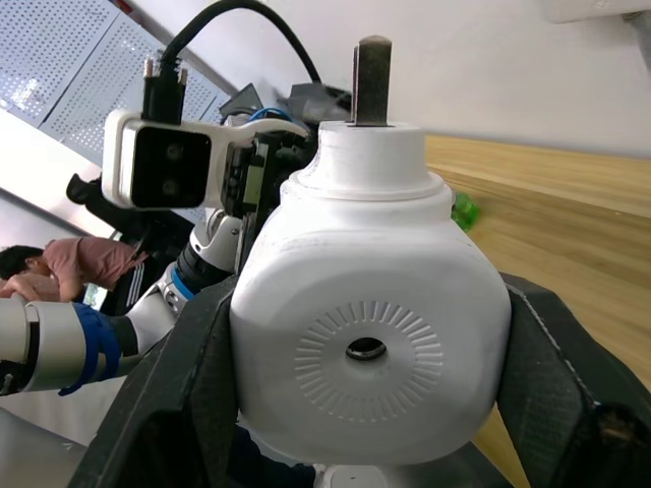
1. Would the spot at pixel (x=35, y=80) be more than 0.56 metres from the camera in this shot?
A. No
B. Yes
B
2. Find the depth of the spot at pixel (x=461, y=252).
A. 0.151 metres
B. 0.074 metres
B
3. Need depth of the spot at pixel (x=56, y=321) from the camera.
A. 0.295 metres
B. 0.430 metres
C. 0.628 metres
A
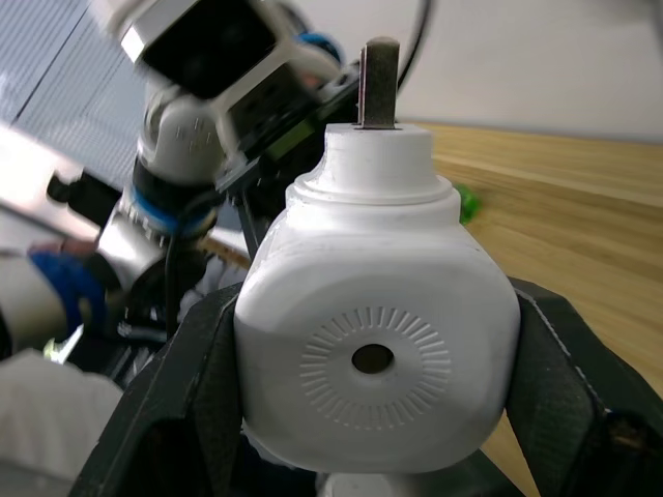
4. Would the spot at pixel (x=366, y=137) be more than 0.05 metres from the camera in this shot?
A. No
B. Yes
B
5. Find the depth of the spot at pixel (x=406, y=250).
A. 0.073 metres
B. 0.040 metres
A
6. Need depth of the spot at pixel (x=318, y=388) from the camera.
A. 0.083 metres
B. 0.173 metres
C. 0.120 metres
A
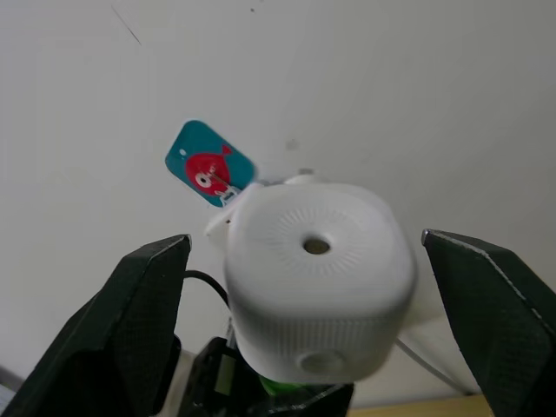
7. Would the spot at pixel (x=123, y=107) be more than 0.15 metres from the camera in this shot?
A. No
B. Yes
B
8. Find the depth of the spot at pixel (x=345, y=21).
A. 0.226 metres
B. 0.466 metres
C. 0.324 metres
D. 0.670 metres
A
9. Need depth of the spot at pixel (x=387, y=261) from the camera.
A. 0.192 metres
B. 0.093 metres
B
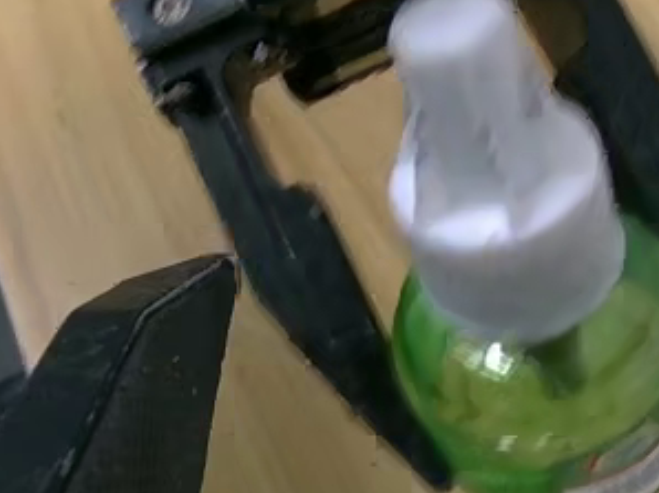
10. Would the spot at pixel (x=458, y=222) be more than 0.05 metres from the camera in this shot?
A. No
B. Yes
B
11. Find the depth of the spot at pixel (x=105, y=337).
A. 0.042 metres
B. 0.079 metres
C. 0.148 metres
B
12. Need depth of the spot at pixel (x=487, y=34) from the camera.
A. 0.133 metres
B. 0.081 metres
B
